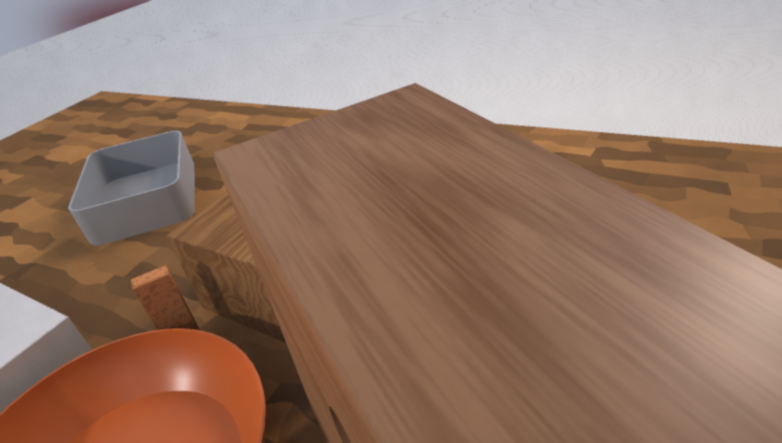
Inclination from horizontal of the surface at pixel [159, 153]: 90 deg
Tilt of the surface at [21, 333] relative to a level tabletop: 0 deg
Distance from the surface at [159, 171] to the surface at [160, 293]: 10 inches
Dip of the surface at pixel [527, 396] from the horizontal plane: 0 deg
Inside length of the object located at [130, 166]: 4 inches
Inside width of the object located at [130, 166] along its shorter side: 3 inches
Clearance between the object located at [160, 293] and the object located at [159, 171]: 5 inches
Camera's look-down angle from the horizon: 36 deg
